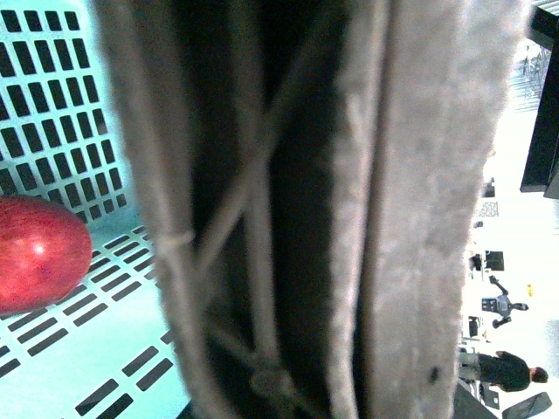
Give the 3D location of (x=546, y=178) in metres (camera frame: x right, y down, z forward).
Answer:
(0.430, -0.057, 0.556)

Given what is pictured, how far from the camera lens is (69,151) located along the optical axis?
251 mm

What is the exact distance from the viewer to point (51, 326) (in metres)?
0.210

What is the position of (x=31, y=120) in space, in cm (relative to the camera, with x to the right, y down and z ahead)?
(-16.3, -6.2, 22.8)

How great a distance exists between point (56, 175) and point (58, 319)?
101 mm

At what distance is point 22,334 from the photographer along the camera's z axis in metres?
0.203

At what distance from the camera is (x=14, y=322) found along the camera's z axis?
208 millimetres

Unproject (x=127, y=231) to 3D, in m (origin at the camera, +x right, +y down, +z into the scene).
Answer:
(-0.126, 0.015, 0.287)

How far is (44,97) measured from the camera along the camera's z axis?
23.1 centimetres

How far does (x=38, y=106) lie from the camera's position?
229 millimetres

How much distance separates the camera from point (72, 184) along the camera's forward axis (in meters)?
0.257

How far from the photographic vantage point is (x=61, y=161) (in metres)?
0.248

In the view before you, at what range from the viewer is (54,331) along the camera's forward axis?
208 millimetres
